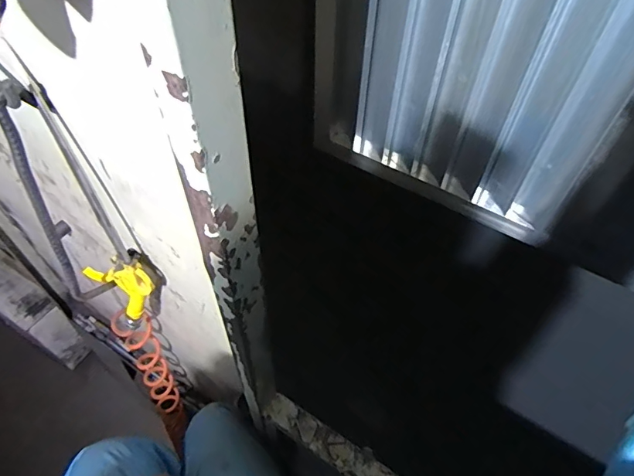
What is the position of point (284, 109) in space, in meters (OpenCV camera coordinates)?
(-0.126, -0.492, 1.711)

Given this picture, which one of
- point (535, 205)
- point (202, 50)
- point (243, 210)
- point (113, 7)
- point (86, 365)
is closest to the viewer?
point (202, 50)

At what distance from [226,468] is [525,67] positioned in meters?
0.817

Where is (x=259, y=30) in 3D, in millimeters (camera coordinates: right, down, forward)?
(-196, -707, 1524)

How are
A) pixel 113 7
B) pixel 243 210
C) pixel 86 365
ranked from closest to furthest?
1. pixel 243 210
2. pixel 113 7
3. pixel 86 365

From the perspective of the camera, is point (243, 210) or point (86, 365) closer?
point (243, 210)

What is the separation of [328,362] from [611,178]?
1.387 metres

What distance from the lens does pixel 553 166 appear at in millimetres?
888

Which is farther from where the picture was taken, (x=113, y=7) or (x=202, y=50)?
(x=113, y=7)

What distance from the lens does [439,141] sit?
99.6 centimetres

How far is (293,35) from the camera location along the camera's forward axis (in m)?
1.531

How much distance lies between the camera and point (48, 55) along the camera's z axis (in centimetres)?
39.7

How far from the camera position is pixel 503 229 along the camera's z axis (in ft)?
3.341

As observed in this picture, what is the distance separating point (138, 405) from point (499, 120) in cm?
142.5

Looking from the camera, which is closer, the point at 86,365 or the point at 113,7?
the point at 113,7

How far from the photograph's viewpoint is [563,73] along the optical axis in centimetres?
75.4

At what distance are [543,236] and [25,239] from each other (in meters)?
1.097

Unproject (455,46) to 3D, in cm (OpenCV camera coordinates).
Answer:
(25.9, -35.7, 83.5)

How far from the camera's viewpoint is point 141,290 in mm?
547

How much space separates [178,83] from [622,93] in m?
0.769

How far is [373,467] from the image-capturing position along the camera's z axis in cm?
62.4

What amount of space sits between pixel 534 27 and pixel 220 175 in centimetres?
68.2

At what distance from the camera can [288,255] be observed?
2.035 metres
